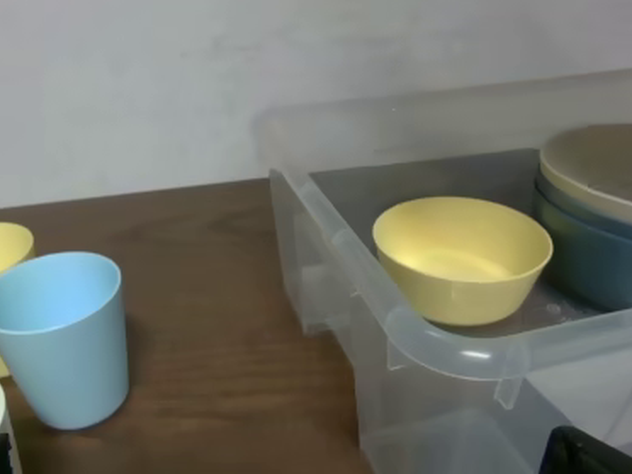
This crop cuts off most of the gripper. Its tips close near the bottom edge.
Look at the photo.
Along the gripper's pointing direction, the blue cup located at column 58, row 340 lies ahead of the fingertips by 16.1 centimeters.
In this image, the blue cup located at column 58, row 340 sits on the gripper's left.
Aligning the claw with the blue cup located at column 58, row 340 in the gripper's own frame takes 10.4 centimeters to the left and 8.4 centimeters down.
